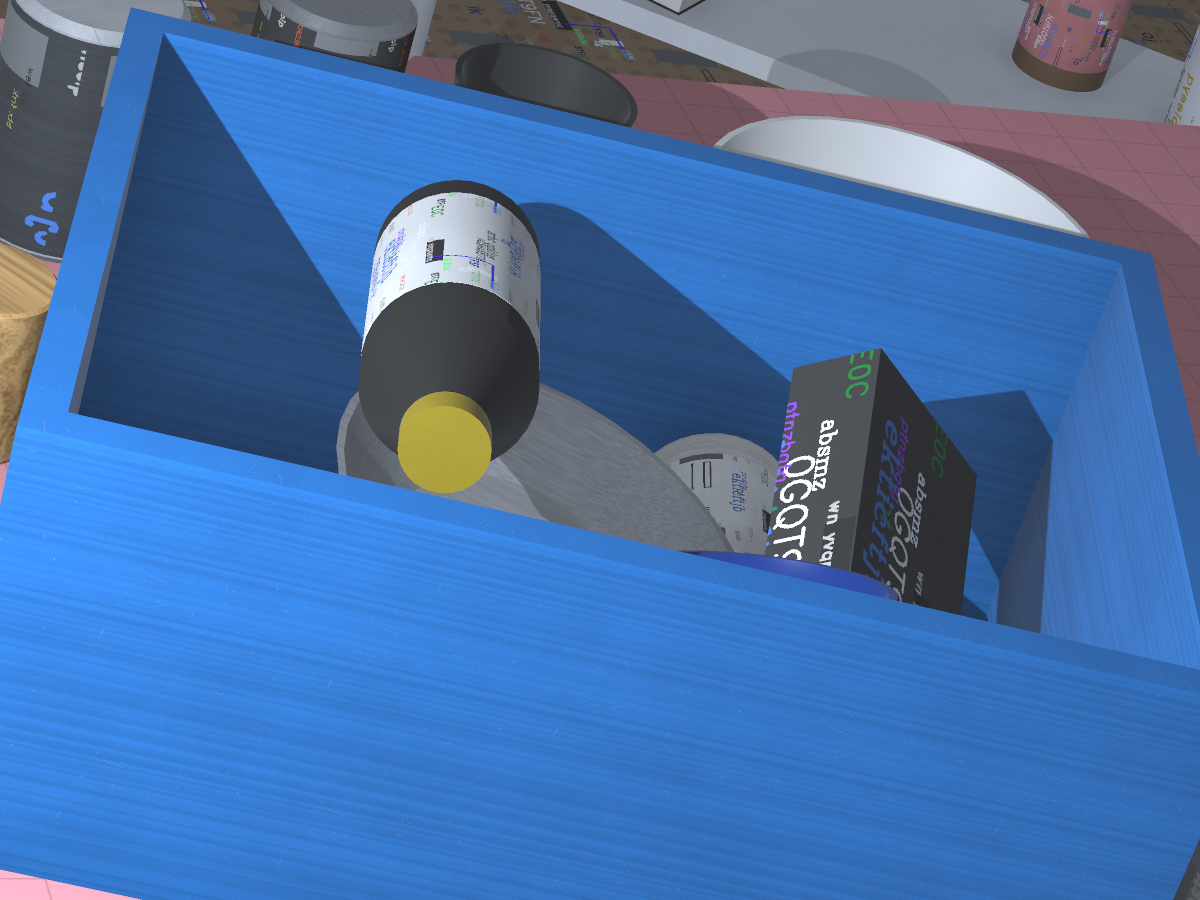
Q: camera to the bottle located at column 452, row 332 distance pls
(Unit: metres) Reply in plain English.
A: The camera sees the bottle located at column 452, row 332 at a depth of 1.25 meters.
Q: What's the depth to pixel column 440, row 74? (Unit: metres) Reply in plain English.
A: Pixel column 440, row 74 has a depth from the camera of 1.83 meters.
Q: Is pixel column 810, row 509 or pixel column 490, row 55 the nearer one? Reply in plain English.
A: Between pixel column 810, row 509 and pixel column 490, row 55, the one that comes first in depth is pixel column 810, row 509.
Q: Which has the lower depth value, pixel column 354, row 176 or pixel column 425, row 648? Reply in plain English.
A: Of pixel column 354, row 176 and pixel column 425, row 648, the camera is closer to pixel column 425, row 648.
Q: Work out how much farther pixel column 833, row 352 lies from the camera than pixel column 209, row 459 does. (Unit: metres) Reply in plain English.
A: Depth-wise, pixel column 833, row 352 exceeds pixel column 209, row 459 by 0.30 meters.
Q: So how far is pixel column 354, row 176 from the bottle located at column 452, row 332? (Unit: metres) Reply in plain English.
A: The Euclidean distance from pixel column 354, row 176 to the bottle located at column 452, row 332 measures 0.21 meters.
